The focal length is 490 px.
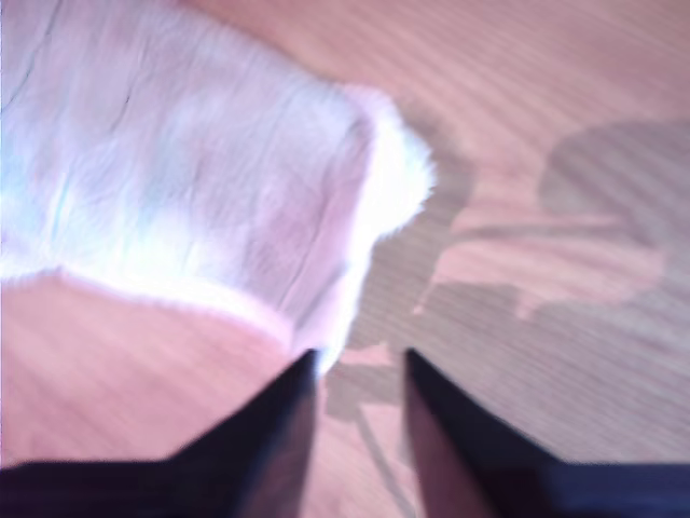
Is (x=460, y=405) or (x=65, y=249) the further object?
(x=65, y=249)

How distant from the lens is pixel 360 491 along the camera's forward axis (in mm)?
172

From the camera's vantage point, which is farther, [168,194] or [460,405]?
[168,194]

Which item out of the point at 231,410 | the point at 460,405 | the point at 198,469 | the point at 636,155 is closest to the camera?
the point at 198,469

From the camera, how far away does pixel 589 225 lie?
15.6 cm

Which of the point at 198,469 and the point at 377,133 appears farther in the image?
the point at 377,133

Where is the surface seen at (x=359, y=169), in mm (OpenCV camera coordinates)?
(2, -32, 169)

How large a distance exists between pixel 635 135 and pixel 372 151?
0.083 metres

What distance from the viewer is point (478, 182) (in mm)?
163

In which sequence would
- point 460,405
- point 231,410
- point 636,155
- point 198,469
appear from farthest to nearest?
point 231,410 → point 636,155 → point 460,405 → point 198,469

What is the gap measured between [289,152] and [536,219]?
0.290 ft

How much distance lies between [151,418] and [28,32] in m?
0.161

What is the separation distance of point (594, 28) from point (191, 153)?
14.4 cm

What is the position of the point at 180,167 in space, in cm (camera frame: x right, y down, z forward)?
(-6.5, -3.6, 18.5)

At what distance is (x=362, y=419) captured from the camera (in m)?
0.172

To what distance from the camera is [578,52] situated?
0.156 meters

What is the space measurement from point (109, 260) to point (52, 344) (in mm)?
46

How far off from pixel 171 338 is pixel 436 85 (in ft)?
0.438

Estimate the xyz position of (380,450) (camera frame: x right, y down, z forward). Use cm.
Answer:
(1.0, 6.6, 17.1)

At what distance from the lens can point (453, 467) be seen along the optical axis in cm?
8.7

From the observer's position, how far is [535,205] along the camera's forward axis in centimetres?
16.0

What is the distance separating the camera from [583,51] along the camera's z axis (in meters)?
0.156

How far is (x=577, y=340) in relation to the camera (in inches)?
6.20
